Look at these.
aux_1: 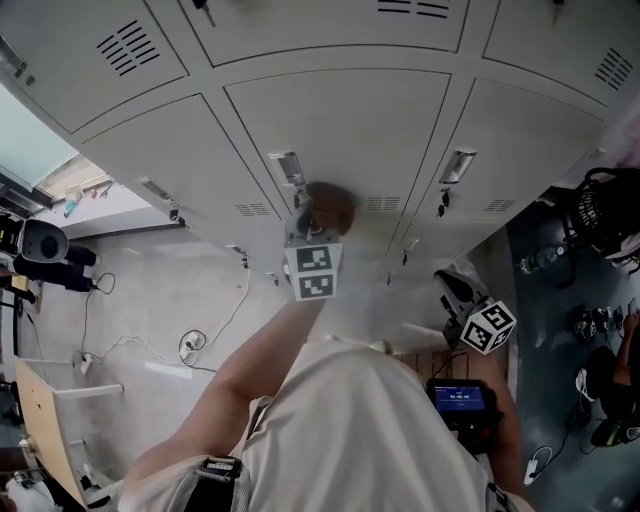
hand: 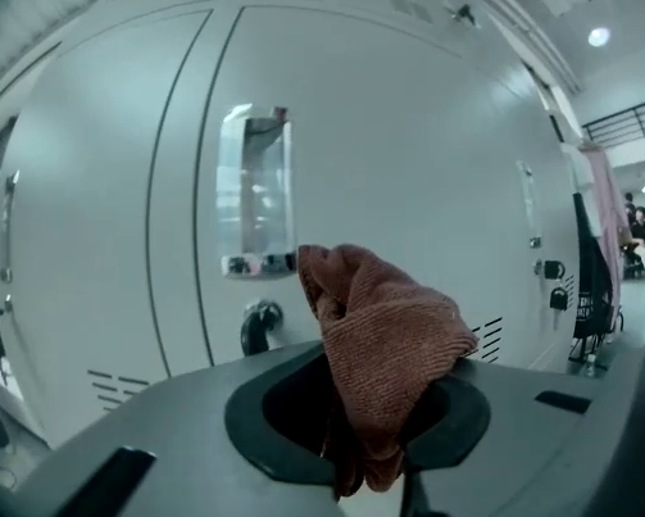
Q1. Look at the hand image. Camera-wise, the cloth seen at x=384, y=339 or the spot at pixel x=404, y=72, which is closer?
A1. Going with the cloth seen at x=384, y=339.

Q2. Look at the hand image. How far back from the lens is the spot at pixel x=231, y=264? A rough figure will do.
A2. About 10 centimeters from the camera.

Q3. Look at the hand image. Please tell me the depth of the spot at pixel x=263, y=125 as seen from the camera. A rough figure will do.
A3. It's 10 centimeters away.

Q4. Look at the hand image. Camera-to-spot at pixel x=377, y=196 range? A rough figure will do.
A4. That's 12 centimeters.

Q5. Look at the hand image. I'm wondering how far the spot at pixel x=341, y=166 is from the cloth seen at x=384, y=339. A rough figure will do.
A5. It's about 10 centimeters.

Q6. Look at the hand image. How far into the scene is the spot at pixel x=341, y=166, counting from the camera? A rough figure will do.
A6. Close to 11 centimeters.

